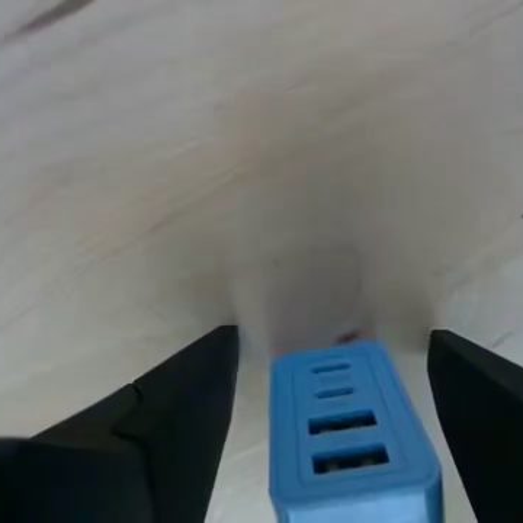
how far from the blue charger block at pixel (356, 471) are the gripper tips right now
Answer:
4.3 cm
